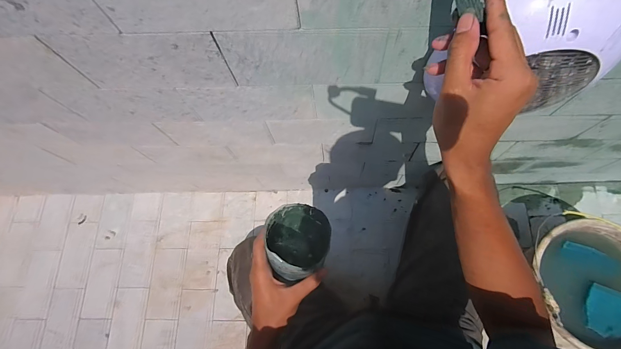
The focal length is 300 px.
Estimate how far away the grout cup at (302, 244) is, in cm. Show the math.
Endpoints: (292, 203), (292, 285)
True span ≈ 11.0 cm
Apparent span = 285 − 203 = 82 px
Depth = focal length × true span / apparent span = 300 × 11.0 / 82 = 40.2 cm
